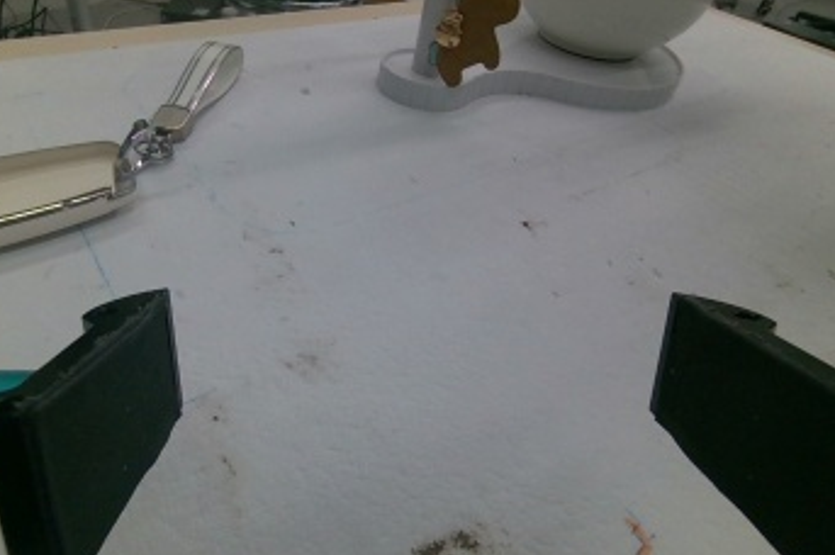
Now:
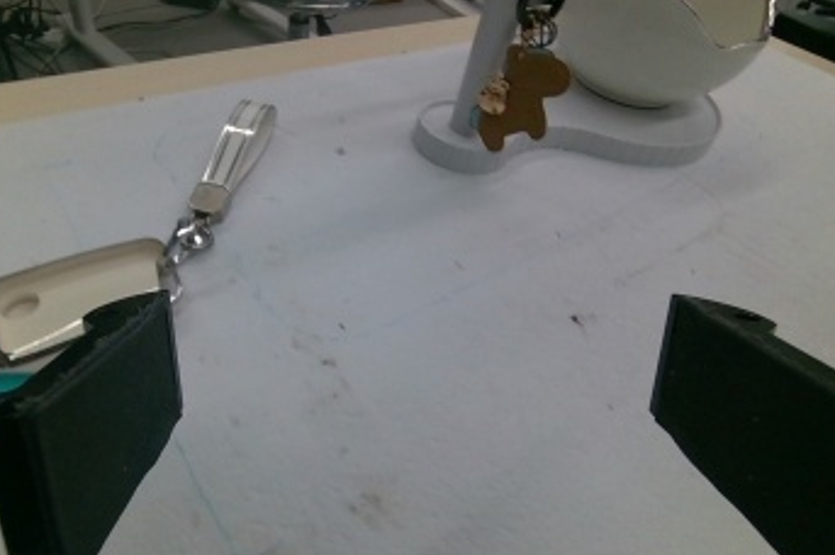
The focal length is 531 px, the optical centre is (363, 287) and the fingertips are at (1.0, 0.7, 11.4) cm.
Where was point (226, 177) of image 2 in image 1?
[189, 101]
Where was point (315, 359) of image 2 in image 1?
[263, 247]
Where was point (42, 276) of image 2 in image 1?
[1, 171]
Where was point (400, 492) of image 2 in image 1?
[337, 354]
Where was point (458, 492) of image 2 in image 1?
[396, 356]
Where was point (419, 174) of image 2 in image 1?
[381, 110]
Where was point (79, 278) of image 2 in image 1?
[36, 173]
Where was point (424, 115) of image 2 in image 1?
[387, 59]
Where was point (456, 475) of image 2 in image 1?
[395, 343]
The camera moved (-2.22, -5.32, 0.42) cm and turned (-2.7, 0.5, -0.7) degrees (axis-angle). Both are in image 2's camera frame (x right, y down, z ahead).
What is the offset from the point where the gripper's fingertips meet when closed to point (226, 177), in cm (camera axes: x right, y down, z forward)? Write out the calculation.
In image 1: (189, 101)
Lens distortion: small
With the camera's turn undone = (189, 101) rotated by (2.7, -0.5, 0.7) degrees = (183, 70)
Parallax in y = 70 - 177 = -107 px
Pixels from centre = 70 - 287 = -217 px
Depth = (focal length × move down - pixels from centre × move ahead) / parallax = (531 × (-5.32) - (-217) × 0.42) / (-107) = (-2824.92 - (-91.14)) / (-107) = -2733.78 / (-107) = 25.5 cm
Right of the camera = (x - centre x) × depth / focal length = (226 - 363) × 25.5 / 531 = -6.6 cm
Down from the camera = (y - centre y) × depth / focal length = (177 - 287) × 25.5 / 531 = -5.3 cm
From the fingertips = (right, down, depth) - fingertips = (-6.6, -5.3, 25.5) - (1.0, 0.7, 11.4) = (-7.6, -6.0, 14.1) cm
Would closing now pinch that exact spot? no
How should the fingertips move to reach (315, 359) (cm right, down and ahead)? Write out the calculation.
In image 1: (263, 247)
Lens distortion: small
With the camera's turn undone = (263, 247) rotated by (2.7, -0.5, 0.7) degrees = (258, 220)
Parallax in y = 220 - 359 = -139 px
Pixels from centre = 220 - 287 = -67 px
Depth = (focal length × move down - pixels from centre × move ahead) / parallax = (531 × (-5.32) - (-67) × 0.42) / (-139) = (-2824.92 - (-28.14)) / (-139) = -2796.78 / (-139) = 20.1 cm
Right of the camera = (x - centre x) × depth / focal length = (315 - 363) × 20.1 / 531 = -1.8 cm
Down from the camera = (y - centre y) × depth / focal length = (359 - 287) × 20.1 / 531 = 2.7 cm
From the fingertips = (right, down, depth) - fingertips = (-1.8, 2.7, 20.1) - (1.0, 0.7, 11.4) = (-2.8, 2.0, 8.7) cm
Would closing now pinch that exact spot? no
